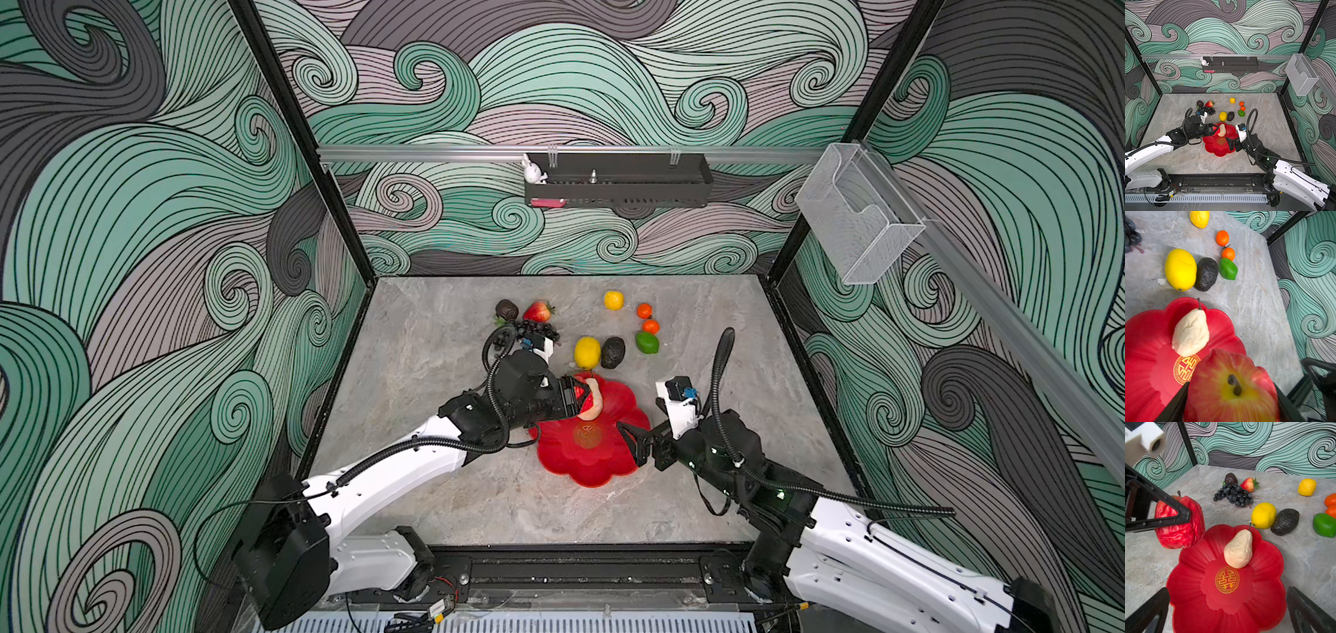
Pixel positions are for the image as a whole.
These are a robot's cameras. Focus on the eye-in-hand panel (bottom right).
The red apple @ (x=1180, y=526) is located 4 inches from the end effector's fingertips.
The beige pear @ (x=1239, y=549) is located 7 inches from the end effector's fingertips.
